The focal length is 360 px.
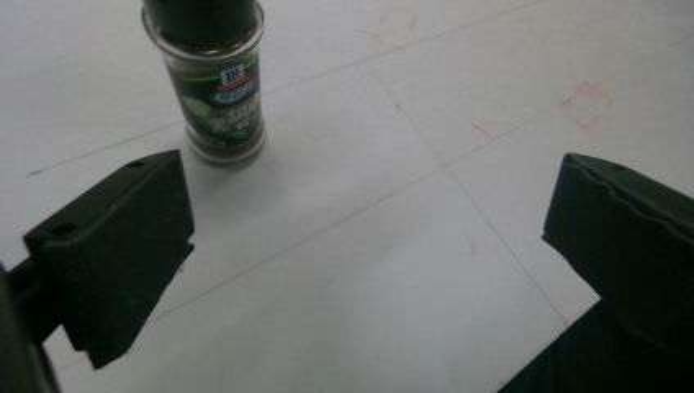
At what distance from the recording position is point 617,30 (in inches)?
12.12

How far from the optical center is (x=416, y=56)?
0.249 metres

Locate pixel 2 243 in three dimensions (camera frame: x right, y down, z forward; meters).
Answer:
(-0.150, 0.020, 0.153)

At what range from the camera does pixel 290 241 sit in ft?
0.580

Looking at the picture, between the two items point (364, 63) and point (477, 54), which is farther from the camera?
point (477, 54)

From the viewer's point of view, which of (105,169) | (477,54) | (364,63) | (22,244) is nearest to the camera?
(22,244)

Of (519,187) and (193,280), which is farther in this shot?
(519,187)

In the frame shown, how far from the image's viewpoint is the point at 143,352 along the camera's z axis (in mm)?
144

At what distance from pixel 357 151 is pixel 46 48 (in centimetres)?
18.6

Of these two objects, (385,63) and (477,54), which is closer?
(385,63)

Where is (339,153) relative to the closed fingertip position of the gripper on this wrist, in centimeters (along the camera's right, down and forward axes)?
(-0.9, -2.0, 9.6)

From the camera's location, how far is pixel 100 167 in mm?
176

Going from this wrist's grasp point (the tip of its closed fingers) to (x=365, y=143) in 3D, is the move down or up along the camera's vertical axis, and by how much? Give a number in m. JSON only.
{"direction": "up", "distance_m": 0.027}

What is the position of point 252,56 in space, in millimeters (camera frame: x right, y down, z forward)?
(-37, -56, 140)

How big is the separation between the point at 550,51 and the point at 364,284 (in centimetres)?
24.3

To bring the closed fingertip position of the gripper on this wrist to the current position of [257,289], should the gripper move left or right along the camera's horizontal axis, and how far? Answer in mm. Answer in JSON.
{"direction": "left", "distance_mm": 46}

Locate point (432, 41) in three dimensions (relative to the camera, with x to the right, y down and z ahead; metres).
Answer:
(0.063, -0.114, 0.259)

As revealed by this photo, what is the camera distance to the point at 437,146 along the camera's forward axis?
219 millimetres

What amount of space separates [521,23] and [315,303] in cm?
27.6

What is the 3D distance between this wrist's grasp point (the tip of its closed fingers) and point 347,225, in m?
0.081

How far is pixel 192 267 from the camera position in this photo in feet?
0.531

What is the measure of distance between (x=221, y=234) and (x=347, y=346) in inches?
3.11

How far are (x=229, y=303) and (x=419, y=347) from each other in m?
0.089

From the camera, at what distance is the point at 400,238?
7.39 inches

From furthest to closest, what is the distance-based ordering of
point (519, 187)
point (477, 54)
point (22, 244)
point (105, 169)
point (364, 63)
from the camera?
point (477, 54)
point (364, 63)
point (519, 187)
point (105, 169)
point (22, 244)

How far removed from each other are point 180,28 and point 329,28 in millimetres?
148

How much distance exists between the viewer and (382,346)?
0.533 ft
